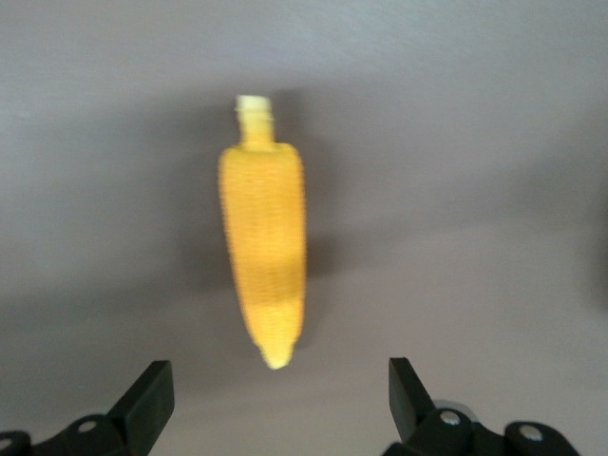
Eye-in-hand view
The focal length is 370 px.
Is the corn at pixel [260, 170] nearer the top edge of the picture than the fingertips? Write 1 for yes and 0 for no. 1
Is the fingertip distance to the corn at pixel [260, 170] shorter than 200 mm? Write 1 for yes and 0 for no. 1
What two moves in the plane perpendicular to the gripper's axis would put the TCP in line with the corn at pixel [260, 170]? left: 17 mm, up: 88 mm
